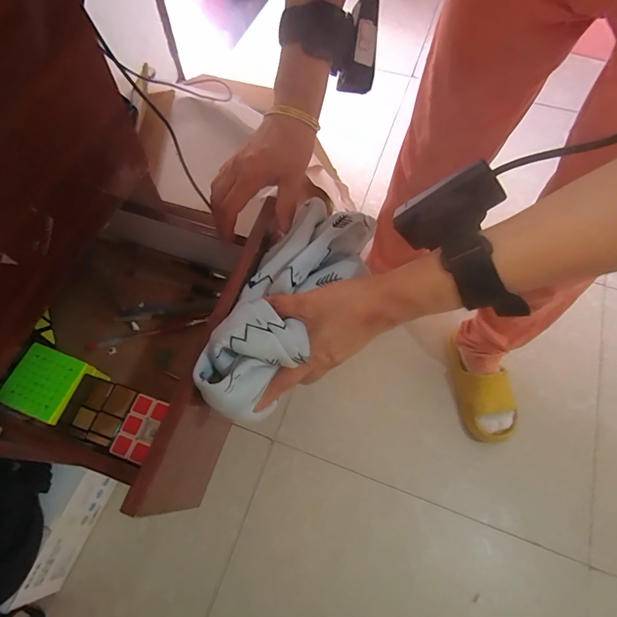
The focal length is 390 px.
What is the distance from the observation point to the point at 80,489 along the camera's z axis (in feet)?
1.979

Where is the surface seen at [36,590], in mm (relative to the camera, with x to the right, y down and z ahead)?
(-429, 444, 568)

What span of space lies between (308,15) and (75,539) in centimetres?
82.4

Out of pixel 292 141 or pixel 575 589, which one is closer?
pixel 292 141

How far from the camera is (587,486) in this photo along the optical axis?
751 mm

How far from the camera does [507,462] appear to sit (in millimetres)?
766

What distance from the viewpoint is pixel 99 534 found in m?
0.685

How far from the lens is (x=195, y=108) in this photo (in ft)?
2.341

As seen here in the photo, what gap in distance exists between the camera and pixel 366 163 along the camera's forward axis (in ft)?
3.680

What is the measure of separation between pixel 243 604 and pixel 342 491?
0.858 ft

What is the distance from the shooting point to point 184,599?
666mm

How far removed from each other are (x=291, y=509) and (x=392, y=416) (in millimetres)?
273

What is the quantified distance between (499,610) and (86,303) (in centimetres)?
84.7

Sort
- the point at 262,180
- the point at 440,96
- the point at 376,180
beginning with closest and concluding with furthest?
the point at 262,180, the point at 440,96, the point at 376,180

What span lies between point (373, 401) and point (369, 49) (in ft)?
2.086

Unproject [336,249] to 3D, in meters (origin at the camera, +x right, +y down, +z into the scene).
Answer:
(0.024, -0.052, 0.345)

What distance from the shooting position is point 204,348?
0.286 metres

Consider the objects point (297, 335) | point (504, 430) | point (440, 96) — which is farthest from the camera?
point (504, 430)

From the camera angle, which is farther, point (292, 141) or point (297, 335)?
point (292, 141)

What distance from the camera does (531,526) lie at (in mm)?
739

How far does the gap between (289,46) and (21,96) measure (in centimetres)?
20.9

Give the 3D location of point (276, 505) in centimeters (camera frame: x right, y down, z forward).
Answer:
(-6.3, 38.1, 73.7)

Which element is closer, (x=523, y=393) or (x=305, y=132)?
(x=305, y=132)
